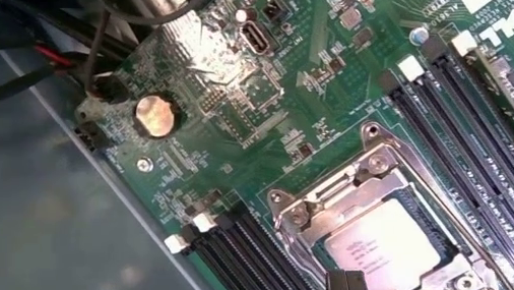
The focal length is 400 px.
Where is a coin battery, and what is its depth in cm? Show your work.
Position in the image: (155, 114)
Edge pixels: (154, 95), (154, 136)
Span in pixels = 136 - 95 = 41 px
Real span ~ 2.0 cm
Depth = focal length * real span / span in pixels = 400 * 2.0 / 41 = 19.5 cm
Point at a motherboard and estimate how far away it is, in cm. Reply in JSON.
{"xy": [326, 63], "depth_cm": 17.5}
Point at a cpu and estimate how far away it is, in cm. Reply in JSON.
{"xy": [382, 244], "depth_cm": 18.4}
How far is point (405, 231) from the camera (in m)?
0.18
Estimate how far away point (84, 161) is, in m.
0.20
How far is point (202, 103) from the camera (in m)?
0.19
